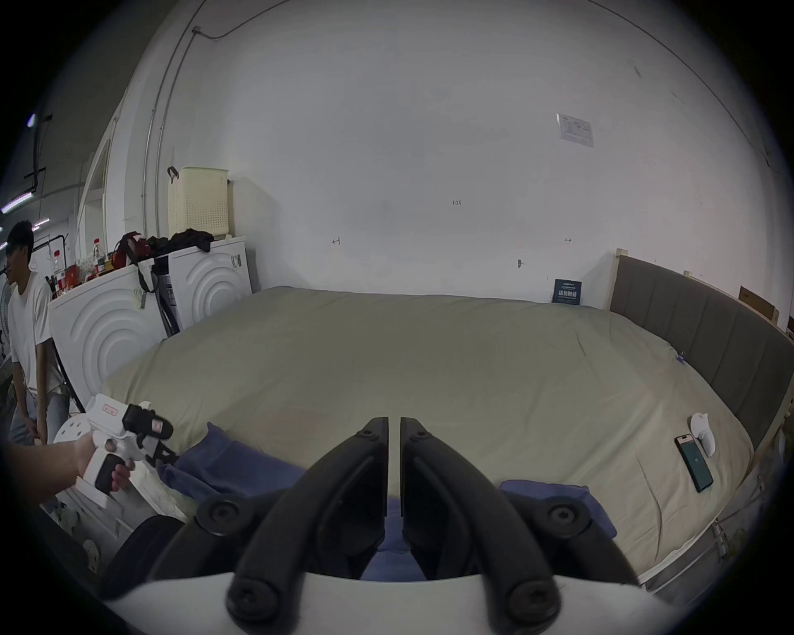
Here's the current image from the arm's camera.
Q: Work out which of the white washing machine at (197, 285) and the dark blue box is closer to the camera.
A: the white washing machine
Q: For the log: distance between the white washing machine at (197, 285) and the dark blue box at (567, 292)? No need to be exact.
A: approximately 1945 millimetres
